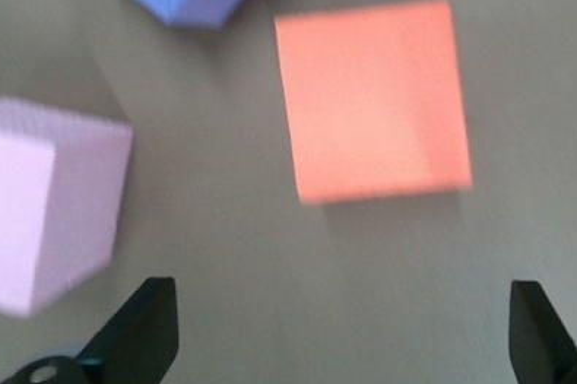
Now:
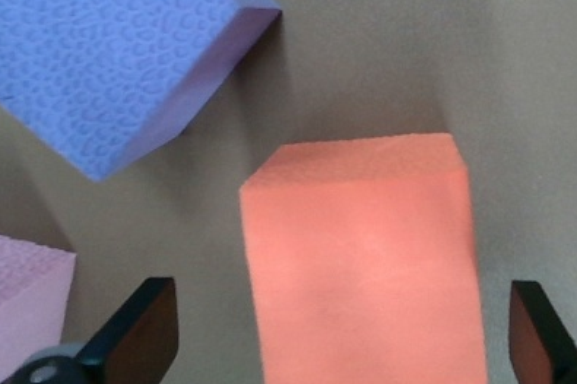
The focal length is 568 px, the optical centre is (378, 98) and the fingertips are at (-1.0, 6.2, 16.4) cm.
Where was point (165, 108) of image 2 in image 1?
out of view
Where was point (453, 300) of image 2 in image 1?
[443, 107]
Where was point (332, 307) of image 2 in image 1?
[349, 113]
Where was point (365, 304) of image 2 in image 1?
[375, 111]
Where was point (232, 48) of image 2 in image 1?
out of view
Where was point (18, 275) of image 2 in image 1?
[89, 131]
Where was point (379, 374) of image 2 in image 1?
[386, 169]
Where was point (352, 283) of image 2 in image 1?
[365, 94]
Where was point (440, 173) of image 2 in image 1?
[430, 5]
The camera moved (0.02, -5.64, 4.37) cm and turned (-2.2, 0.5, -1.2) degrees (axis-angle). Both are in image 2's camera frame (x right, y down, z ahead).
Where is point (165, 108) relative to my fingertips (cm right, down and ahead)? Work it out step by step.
Same point in image 1: out of view, so can't triangulate
Estimated depth: about 14.7 cm
Right of the camera = (x - centre x) * depth / focal length = (165 - 378) * 14.7 / 568 = -5.5 cm
Down from the camera = (y - centre y) * depth / focal length = (108 - 98) * 14.7 / 568 = 0.3 cm
Offset = (right, down, depth) - fingertips = (-5.5, 0.3, 14.7) - (-1.0, 6.2, 16.4) = (-4.5, -5.9, -1.7) cm
If I closed now, would that point be between the fingertips? no
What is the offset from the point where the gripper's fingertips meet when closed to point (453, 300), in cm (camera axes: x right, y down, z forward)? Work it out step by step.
Same point in image 1: (443, 107)
Lens distortion: small
With the camera's turn undone = (443, 107) rotated by (2.2, -0.5, 1.2) degrees = (438, 86)
Disparity in y = 86 - 300 = -214 px
Pixels from centre = 86 - 98 = -12 px
Depth = (focal length * move down - pixels from centre * move ahead) / disparity = (568 * (-5.64) - (-12) * 4.37) / (-214) = (-3203.52 - (-52.44)) / (-214) = -3151.08 / (-214) = 14.7 cm
Right of the camera = (x - centre x) * depth / focal length = (453 - 378) * 14.7 / 568 = 1.9 cm
Down from the camera = (y - centre y) * depth / focal length = (300 - 98) * 14.7 / 568 = 5.2 cm
Offset = (right, down, depth) - fingertips = (1.9, 5.2, 14.7) - (-1.0, 6.2, 16.4) = (2.9, -1.0, -1.7) cm
If I closed now, would that point be between the fingertips? maybe
